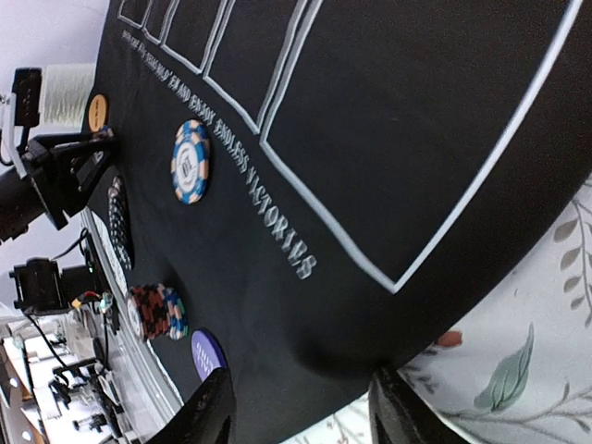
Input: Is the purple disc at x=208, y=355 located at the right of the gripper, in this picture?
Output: no
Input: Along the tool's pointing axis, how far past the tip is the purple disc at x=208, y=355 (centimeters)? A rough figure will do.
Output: 6 centimeters
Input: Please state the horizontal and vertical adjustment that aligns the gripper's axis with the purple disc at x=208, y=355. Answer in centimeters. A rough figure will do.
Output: 6 centimeters left, then 6 centimeters down
